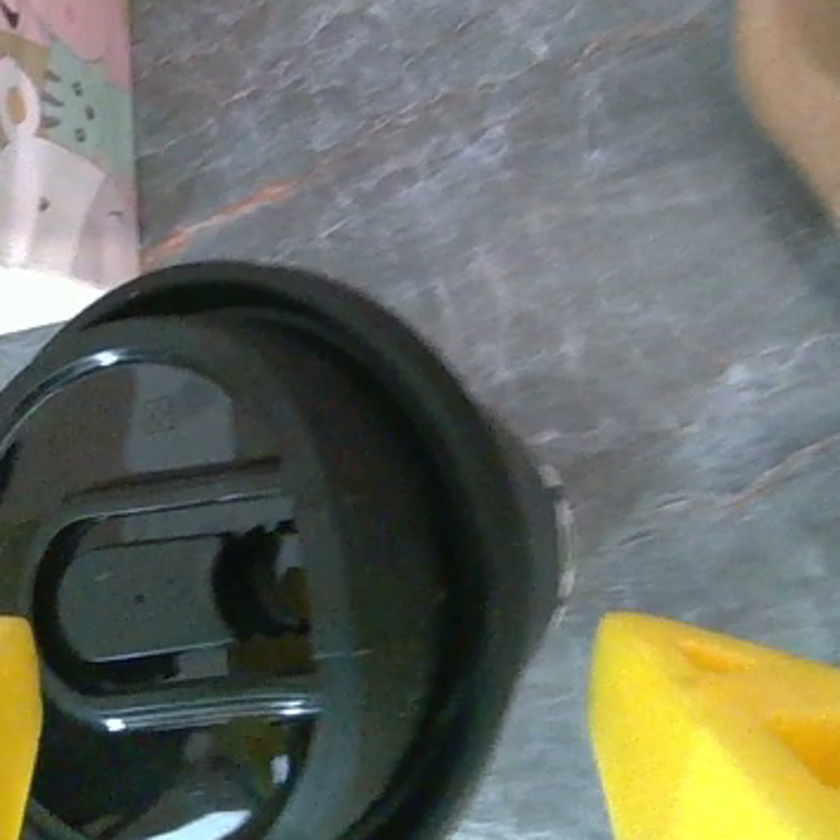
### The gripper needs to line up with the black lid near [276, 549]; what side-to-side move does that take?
left by 0.4 centimeters

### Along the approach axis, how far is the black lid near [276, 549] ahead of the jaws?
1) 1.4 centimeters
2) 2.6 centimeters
1)

